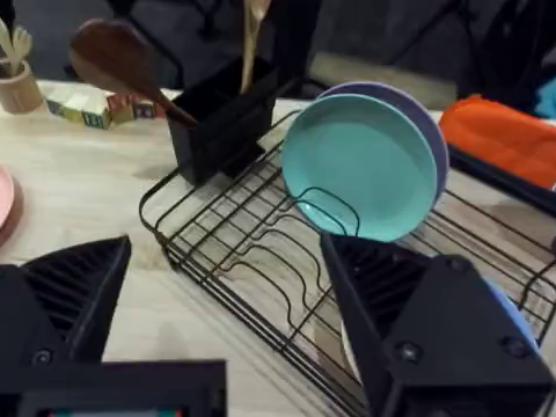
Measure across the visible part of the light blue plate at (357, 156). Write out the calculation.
Real span ~ 17.0 cm
Edges: (283, 153), (436, 178)
Span in the image = sqrt((436 - 283)**2 + (178 - 153)**2) = 155 px
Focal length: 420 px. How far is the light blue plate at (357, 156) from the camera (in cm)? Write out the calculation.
Distance from the camera = focal length * real span / span in the image = 420 * 17.0 / 155 = 46.1 cm
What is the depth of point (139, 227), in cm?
51.9
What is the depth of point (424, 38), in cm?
235.4
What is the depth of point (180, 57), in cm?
215.6
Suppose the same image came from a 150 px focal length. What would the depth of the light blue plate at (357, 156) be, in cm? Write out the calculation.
Distance from the camera = focal length * real span / span in the image = 150 * 17.0 / 155 = 16.5 cm
